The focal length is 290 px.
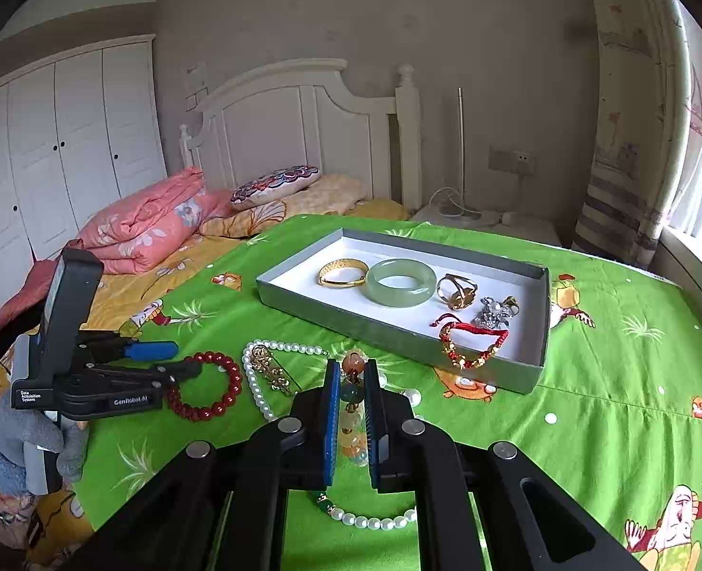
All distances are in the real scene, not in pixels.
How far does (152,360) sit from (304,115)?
1.237 metres

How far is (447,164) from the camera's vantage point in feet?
3.348

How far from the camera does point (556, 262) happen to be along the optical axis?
354mm

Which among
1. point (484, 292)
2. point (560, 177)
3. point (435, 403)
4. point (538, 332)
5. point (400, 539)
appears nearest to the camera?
point (400, 539)

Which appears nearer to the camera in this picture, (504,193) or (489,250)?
(489,250)

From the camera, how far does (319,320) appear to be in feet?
0.919

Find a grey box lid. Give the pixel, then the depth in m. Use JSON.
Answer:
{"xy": [397, 338], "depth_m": 0.232}

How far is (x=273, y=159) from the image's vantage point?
52.88 inches

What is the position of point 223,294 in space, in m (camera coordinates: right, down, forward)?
(-0.164, 0.011, 0.354)

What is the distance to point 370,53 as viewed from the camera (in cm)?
90.7

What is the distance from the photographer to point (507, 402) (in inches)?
7.29

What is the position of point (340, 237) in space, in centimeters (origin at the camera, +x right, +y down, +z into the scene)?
(-1.6, -7.1, 42.9)

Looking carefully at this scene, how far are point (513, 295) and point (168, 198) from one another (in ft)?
3.975

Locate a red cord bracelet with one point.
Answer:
(469, 344)

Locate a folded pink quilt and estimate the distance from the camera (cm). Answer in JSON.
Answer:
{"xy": [144, 225], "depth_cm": 88.0}

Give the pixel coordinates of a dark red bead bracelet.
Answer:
(217, 388)

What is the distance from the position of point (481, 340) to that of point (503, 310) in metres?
0.047

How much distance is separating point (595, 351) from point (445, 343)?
0.564 ft

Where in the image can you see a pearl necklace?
[254,383]

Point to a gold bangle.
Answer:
(343,273)

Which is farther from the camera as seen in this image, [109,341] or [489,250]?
[489,250]

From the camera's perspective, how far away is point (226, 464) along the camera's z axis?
6.3cm

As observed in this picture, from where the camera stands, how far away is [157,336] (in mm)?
292
